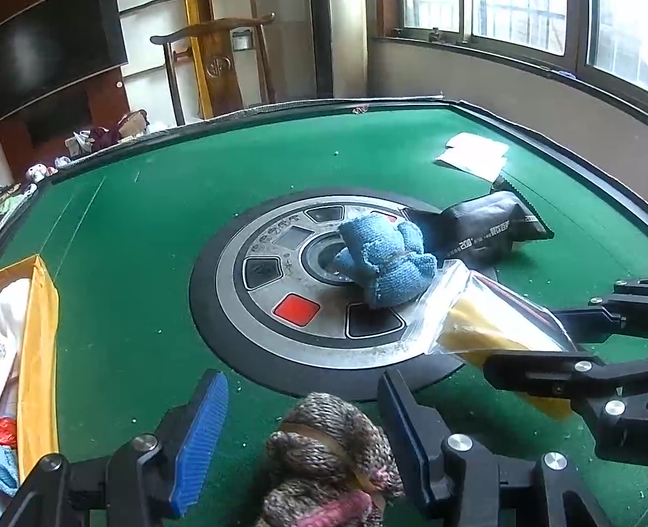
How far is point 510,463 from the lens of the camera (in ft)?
0.227

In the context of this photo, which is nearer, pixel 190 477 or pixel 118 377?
pixel 190 477

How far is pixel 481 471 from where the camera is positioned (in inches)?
2.44

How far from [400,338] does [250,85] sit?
2312 millimetres

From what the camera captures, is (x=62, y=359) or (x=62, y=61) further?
(x=62, y=61)

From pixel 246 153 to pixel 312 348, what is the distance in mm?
331

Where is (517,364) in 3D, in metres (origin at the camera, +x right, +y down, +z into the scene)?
(0.083, 0.041, 0.124)

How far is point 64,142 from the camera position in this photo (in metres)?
1.789

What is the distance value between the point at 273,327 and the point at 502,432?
0.490 feet

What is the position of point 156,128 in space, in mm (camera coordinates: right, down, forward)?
(-1081, -909, 1944)

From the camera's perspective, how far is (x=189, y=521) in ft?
0.382

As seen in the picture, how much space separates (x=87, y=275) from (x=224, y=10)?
2181 mm

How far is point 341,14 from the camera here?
5.277ft

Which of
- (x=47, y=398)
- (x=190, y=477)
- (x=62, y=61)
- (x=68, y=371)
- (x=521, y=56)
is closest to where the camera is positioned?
(x=190, y=477)

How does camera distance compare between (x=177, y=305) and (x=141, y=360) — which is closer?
(x=141, y=360)

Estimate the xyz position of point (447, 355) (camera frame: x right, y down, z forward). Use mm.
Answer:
(73, 52, 186)

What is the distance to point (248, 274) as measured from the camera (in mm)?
248

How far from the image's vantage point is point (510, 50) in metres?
1.136

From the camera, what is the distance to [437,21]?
1506mm

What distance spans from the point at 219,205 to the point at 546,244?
0.320m

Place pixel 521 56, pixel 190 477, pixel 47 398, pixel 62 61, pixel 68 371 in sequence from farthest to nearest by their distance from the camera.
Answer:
pixel 62 61 → pixel 521 56 → pixel 68 371 → pixel 47 398 → pixel 190 477

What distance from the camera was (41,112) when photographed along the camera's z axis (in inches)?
62.07

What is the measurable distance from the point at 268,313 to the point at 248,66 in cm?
225.0
